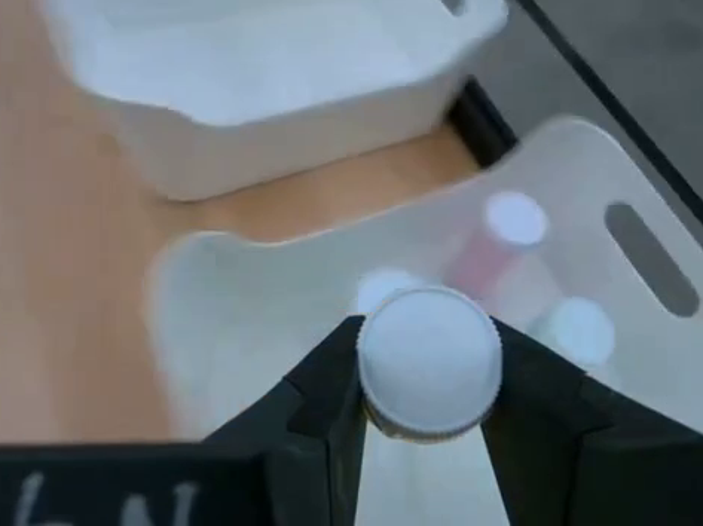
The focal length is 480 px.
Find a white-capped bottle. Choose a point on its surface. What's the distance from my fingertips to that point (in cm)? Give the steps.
Where the fingertips would meet: at (426, 342), depth ≈ 10.9 cm
White-capped bottle: at (428, 361), depth ≈ 8.1 cm
Forward = object depth - fingertip depth = 8.1 - 10.9 = -2.8 cm
Right of the fingertips ≈ -0.2 cm
Down from the fingertips ≈ -0.1 cm
Distance = √(forward² + right² + down²) = √((-2.8)² + (-0.2)² + (-0.1)²) = 2.8 cm
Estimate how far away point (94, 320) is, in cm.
21.1
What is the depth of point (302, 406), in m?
0.065
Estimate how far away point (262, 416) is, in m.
0.063
